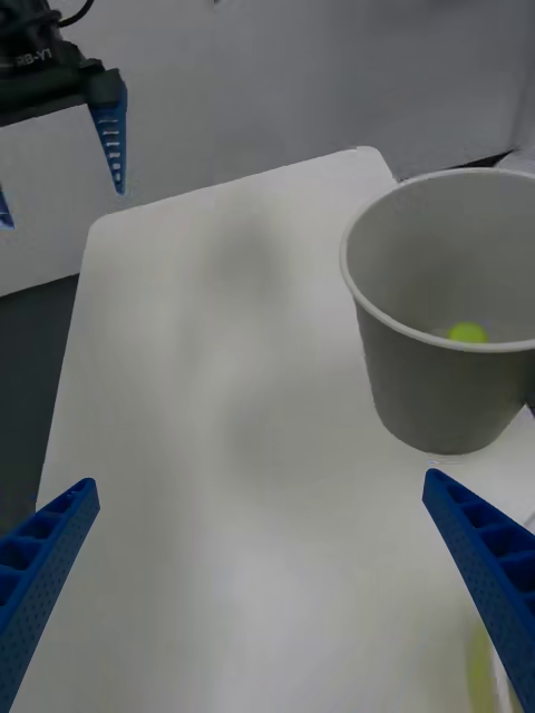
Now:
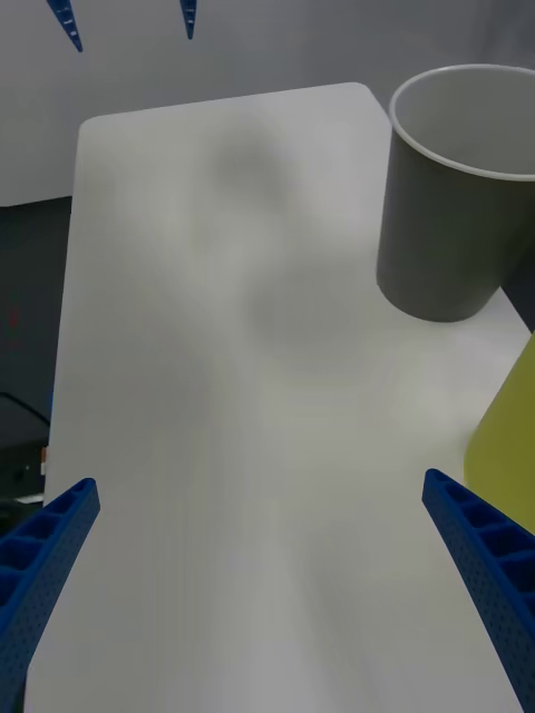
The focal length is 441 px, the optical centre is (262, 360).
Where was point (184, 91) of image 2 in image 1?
[214, 154]
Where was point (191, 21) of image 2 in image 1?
[123, 177]
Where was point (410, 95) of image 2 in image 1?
[375, 219]
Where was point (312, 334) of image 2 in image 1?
[297, 472]
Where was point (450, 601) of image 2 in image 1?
out of view
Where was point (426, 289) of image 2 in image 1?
[420, 427]
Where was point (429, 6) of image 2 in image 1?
[462, 32]
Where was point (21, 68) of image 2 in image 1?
[63, 158]
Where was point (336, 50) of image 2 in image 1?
[364, 92]
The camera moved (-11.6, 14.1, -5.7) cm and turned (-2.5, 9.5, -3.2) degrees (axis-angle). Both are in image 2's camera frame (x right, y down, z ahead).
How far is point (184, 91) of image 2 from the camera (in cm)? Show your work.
Same point in image 1: (214, 154)
Lens distortion: small
Without the rotation = (214, 154) rotated by (2.5, -9.5, 3.2) degrees = (149, 119)
Parallax in x = 149 − 184 = -35 px
Pixels from centre = 149 − 262 = -113 px
Depth = (focal length × move right − pixels from centre × move ahead) ÷ parallax = (441 × (-11.6) − (-113) × (-5.7)) ÷ (-35) = (-5115.6 − 644.1) ÷ (-35) = -5759.7 ÷ (-35) = 164.6 cm
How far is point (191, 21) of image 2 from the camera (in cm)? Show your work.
Same point in image 1: (123, 177)
Lens distortion: too large to triangulate
Depth by eye ≈ 43.5 cm
